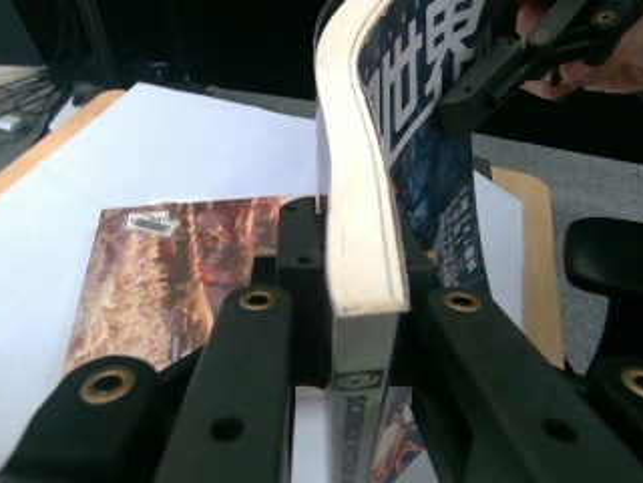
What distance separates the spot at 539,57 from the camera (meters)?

0.182 m, roughly.

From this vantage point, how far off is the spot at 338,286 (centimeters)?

6.6 cm from the camera.

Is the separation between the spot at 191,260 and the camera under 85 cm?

yep

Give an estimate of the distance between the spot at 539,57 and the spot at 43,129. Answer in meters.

Estimated: 1.844 m.

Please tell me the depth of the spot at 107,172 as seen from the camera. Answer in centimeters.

About 45.5 cm from the camera.

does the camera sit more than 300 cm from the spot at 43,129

nope

